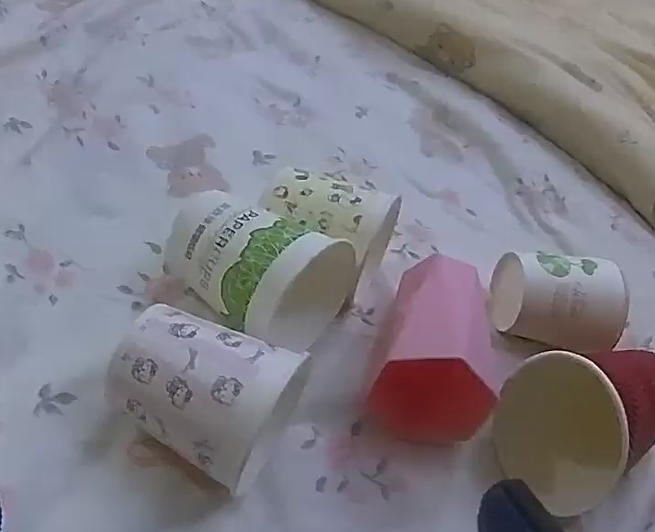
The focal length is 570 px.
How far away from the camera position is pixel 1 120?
1.131 feet

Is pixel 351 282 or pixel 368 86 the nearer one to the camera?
pixel 351 282

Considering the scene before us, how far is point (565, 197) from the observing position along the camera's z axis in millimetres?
489

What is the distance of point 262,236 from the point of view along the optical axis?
0.885 ft

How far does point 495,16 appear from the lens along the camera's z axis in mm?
584

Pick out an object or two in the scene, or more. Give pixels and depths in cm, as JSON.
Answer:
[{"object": "bed", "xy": [69, 115], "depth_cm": 37.4}, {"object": "green-and-white paper cup", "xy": [262, 273], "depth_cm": 25.8}, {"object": "yellowish patterned cup", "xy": [340, 213], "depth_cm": 30.9}]

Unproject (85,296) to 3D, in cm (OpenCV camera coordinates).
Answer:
(-13.0, 1.5, 28.6)

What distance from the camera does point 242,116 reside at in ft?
1.46

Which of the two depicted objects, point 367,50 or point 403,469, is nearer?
point 403,469

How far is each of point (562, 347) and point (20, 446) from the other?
0.33 m

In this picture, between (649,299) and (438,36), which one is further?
(438,36)

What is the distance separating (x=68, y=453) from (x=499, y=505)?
0.645ft

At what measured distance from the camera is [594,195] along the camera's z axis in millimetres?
511

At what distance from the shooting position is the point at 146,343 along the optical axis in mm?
222

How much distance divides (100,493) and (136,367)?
0.06 meters

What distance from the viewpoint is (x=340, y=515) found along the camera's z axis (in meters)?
0.25

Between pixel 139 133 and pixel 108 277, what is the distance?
136 mm

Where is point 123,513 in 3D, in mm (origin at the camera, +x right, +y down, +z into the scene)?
(-85, 105, 214)
